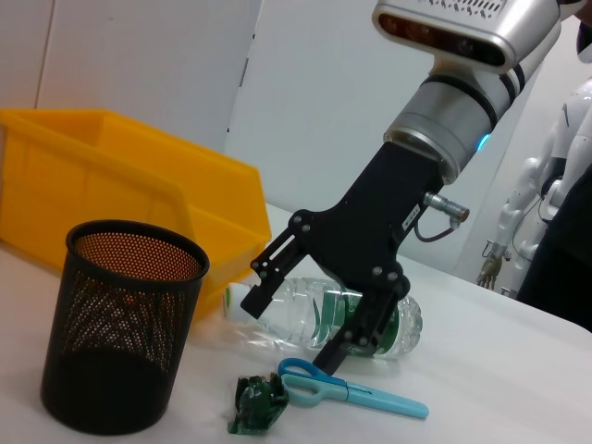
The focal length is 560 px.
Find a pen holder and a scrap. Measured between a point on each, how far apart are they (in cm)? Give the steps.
Pen holder: at (121, 343), depth ≈ 31.7 cm
Scrap: at (260, 405), depth ≈ 36.4 cm
Gap in the image plane ≈ 9.0 cm
Depth gap = 36.4 - 31.7 = 4.7 cm
Straight-line distance = √(gap in the image plane² + depth gap²) = √(9.0² + 4.7²) = 10.2 cm
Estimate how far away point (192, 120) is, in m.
0.792
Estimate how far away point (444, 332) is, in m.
0.626
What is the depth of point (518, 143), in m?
2.316
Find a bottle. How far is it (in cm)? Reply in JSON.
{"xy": [296, 310], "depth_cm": 47.3}
